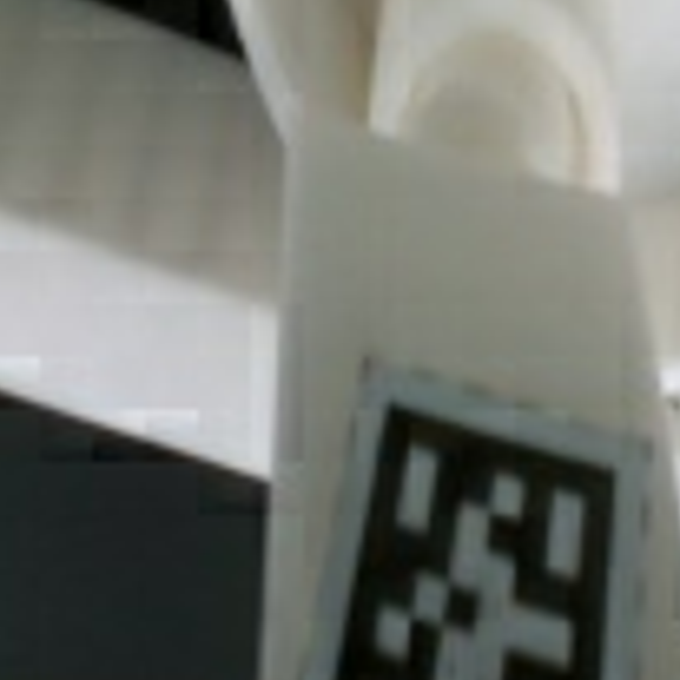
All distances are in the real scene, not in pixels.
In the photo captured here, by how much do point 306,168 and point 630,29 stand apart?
0.240ft

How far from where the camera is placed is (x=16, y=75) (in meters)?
0.159

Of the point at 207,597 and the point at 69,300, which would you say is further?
the point at 207,597

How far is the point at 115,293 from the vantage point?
151 mm

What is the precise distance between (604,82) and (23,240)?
0.080 metres

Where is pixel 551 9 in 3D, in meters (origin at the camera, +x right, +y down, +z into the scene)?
(0.025, -0.022, 0.125)

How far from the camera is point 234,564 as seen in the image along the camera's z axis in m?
0.218

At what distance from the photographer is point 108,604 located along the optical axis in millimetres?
228

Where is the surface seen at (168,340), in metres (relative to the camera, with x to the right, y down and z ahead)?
(-0.025, 0.000, 0.153)

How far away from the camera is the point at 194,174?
0.157 m

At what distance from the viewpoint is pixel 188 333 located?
152 millimetres

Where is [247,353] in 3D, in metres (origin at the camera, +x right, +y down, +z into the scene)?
(-0.013, 0.001, 0.152)

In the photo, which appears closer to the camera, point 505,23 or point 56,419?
point 505,23

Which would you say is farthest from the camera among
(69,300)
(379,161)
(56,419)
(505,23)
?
(56,419)

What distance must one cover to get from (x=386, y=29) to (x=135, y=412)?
4.9 cm

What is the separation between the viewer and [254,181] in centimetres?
15.8

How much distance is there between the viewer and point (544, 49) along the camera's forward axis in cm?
12.4

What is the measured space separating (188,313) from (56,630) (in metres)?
0.099

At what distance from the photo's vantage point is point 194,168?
15.7 centimetres

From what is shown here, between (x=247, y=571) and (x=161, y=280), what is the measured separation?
7.6 cm

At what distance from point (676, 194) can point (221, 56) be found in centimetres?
7.3

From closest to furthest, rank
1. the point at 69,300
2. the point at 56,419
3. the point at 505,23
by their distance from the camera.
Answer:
the point at 505,23
the point at 69,300
the point at 56,419

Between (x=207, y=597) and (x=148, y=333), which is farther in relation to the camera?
(x=207, y=597)
